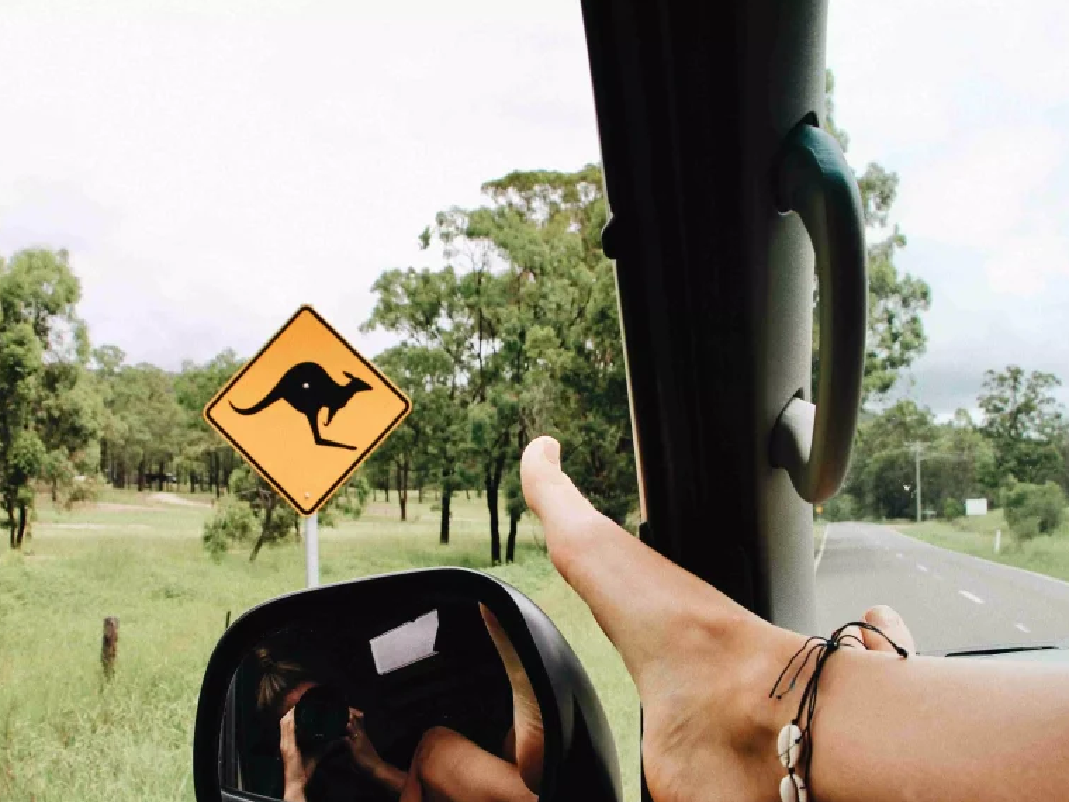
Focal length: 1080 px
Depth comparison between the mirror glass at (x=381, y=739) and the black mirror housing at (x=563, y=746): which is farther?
The mirror glass.
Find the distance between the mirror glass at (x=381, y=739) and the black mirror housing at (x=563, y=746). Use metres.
Approximately 0.137 metres.
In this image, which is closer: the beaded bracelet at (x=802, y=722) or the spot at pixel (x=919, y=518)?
The beaded bracelet at (x=802, y=722).
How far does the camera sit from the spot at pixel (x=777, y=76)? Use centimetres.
Approximately 59.9 centimetres.
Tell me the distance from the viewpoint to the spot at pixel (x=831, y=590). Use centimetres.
Approximately 83.2 centimetres.
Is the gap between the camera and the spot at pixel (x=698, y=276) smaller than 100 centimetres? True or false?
True.
